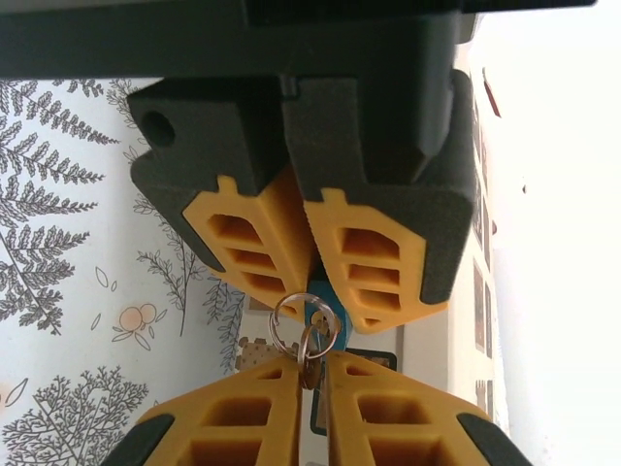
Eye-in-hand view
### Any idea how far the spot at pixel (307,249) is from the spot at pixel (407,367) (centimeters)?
6.1 centimeters

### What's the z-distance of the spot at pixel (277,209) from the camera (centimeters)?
7.0 centimeters

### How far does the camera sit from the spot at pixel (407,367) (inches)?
4.8 inches

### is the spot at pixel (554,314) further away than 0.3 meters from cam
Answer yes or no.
Yes

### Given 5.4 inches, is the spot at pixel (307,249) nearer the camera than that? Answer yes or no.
Yes

